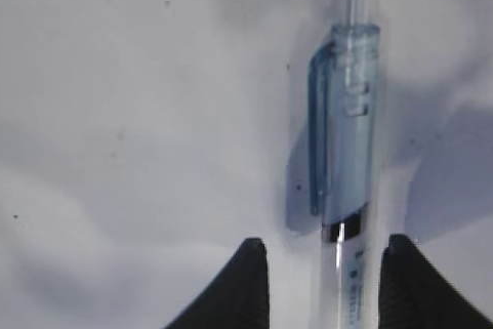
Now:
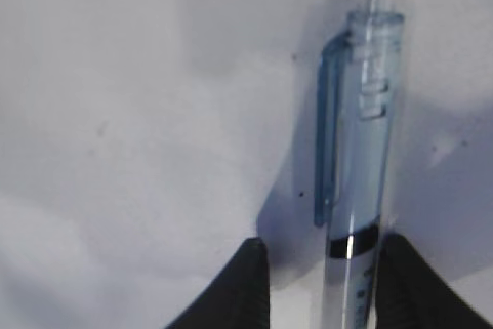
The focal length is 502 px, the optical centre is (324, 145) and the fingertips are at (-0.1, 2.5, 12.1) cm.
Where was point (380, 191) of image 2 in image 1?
[367, 180]
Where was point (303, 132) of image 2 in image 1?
[298, 129]
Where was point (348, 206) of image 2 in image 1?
[339, 193]
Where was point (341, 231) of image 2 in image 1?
[334, 216]
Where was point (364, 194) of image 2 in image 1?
[352, 181]
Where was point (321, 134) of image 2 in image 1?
[313, 133]
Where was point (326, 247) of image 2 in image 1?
[321, 233]
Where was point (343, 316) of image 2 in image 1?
[339, 294]
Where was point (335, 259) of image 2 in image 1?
[330, 243]
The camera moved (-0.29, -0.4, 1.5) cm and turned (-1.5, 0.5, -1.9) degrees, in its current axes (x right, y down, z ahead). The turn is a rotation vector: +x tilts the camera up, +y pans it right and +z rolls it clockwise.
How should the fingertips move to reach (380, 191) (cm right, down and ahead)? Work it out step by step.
In image 1: (367, 180)
Lens distortion: small
With the camera's turn undone = (367, 180) rotated by (1.5, -0.5, 1.9) degrees = (362, 168)
Parallax in y = 168 − 191 = -23 px
Pixels from centre = 168 − 145 = 23 px
Depth = (focal length × move down − pixels from centre × move ahead) ÷ parallax = (502 × (-0.4) − 23 × 1.5) ÷ (-23) = (-200.8 − 34.5) ÷ (-23) = -235.3 ÷ (-23) = 10.2 cm
Right of the camera = (x − centre x) × depth ÷ focal length = (380 − 324) × 10.2 ÷ 502 = 1.1 cm
Down from the camera = (y − centre y) × depth ÷ focal length = (191 − 145) × 10.2 ÷ 502 = 0.9 cm
From the fingertips = (right, down, depth) − fingertips = (1.1, 0.9, 10.2) − (-0.1, 2.5, 12.1) = (1.2, -1.6, -1.9) cm
Between the fingers? no
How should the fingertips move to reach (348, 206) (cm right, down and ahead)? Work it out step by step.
In image 1: (339, 193)
Lens distortion: small
With the camera's turn undone = (339, 193) rotated by (1.5, -0.5, 1.9) degrees = (333, 180)
Parallax in y = 180 − 206 = -26 px
Pixels from centre = 180 − 145 = 35 px
Depth = (focal length × move down − pixels from centre × move ahead) ÷ parallax = (502 × (-0.4) − 35 × 1.5) ÷ (-26) = (-200.8 − 52.5) ÷ (-26) = -253.3 ÷ (-26) = 9.7 cm
Right of the camera = (x − centre x) × depth ÷ focal length = (348 − 324) × 9.7 ÷ 502 = 0.5 cm
Down from the camera = (y − centre y) × depth ÷ focal length = (206 − 145) × 9.7 ÷ 502 = 1.2 cm
From the fingertips = (right, down, depth) − fingertips = (0.5, 1.2, 9.7) − (-0.1, 2.5, 12.1) = (0.6, -1.3, -2.4) cm
Between the fingers? no
